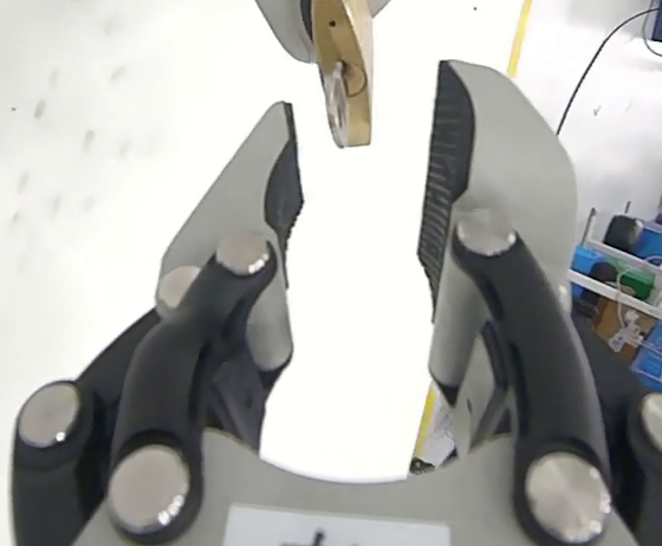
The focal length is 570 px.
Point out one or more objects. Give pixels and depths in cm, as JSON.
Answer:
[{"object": "lock", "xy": [343, 6], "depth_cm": 12.2}, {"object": "key", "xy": [336, 104], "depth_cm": 14.1}]

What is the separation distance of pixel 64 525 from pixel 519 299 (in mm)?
63

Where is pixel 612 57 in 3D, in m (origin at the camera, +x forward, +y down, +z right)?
(2.810, -1.131, 1.551)

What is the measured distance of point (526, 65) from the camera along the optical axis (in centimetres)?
211.4

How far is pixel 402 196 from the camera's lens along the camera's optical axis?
1.447ft

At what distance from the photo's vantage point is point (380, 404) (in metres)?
0.571

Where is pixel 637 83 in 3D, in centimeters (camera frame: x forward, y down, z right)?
(333.0, -116.3, 197.4)

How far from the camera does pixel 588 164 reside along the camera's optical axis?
3168mm

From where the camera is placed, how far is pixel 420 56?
37.9 centimetres

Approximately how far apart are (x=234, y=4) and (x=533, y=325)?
0.760 feet

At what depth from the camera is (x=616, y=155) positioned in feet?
11.591

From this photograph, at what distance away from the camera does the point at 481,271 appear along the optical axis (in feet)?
0.272

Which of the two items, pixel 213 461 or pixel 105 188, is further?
pixel 105 188

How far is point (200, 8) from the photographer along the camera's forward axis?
0.241 m

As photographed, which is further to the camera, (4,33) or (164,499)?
(4,33)

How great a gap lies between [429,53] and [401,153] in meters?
0.077

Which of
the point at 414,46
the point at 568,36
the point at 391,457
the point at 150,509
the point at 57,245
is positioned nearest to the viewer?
the point at 150,509

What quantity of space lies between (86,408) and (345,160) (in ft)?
1.017
